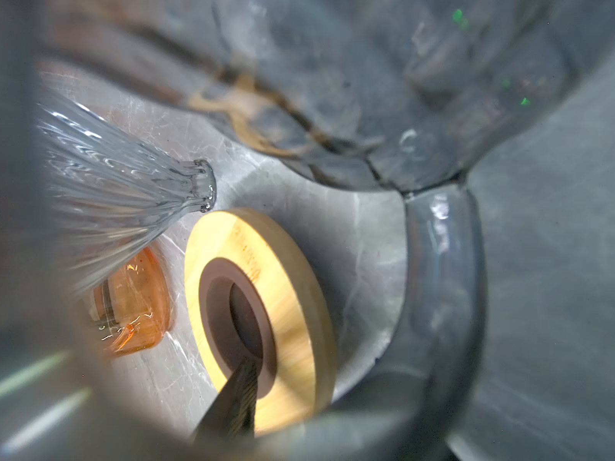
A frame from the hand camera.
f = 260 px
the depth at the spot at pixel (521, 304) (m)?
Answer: The depth is 0.066 m.
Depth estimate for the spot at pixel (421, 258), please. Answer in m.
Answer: Around 0.083 m.
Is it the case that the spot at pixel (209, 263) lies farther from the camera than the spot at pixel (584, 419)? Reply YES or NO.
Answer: YES.
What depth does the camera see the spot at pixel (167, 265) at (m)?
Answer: Estimated at 0.244 m.
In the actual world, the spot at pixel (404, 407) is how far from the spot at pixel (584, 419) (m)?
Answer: Around 0.042 m, point to point.
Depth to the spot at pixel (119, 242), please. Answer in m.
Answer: I'd say 0.117 m.
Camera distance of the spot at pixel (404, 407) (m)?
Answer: 0.073 m.
